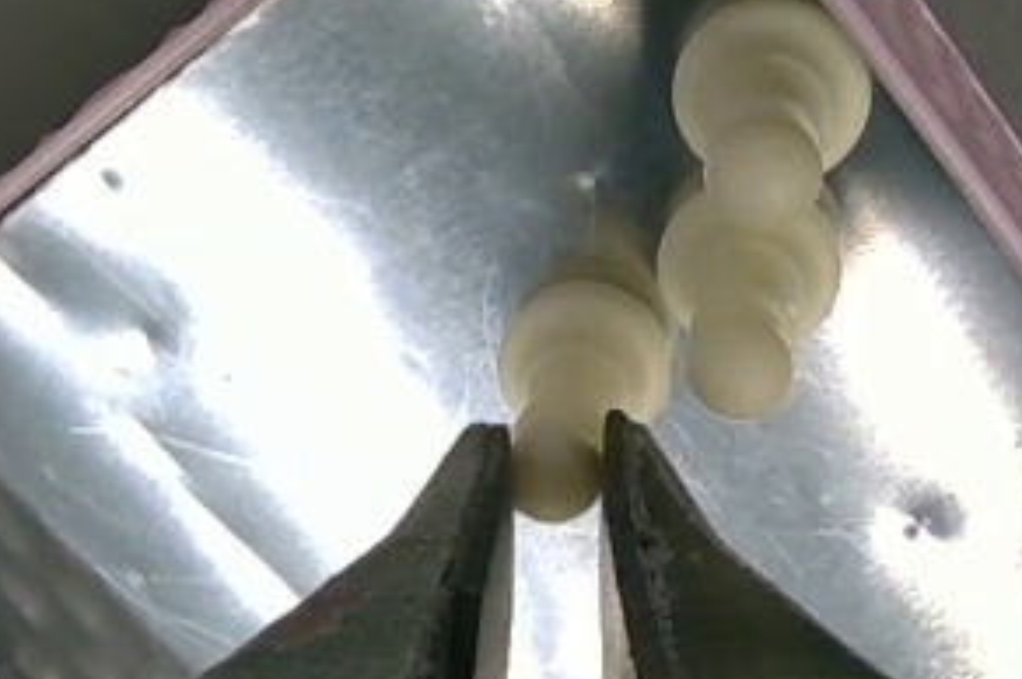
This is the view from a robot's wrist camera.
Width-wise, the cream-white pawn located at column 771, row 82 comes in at 20 millimeters.
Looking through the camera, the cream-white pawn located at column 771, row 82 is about 141 millimeters away.
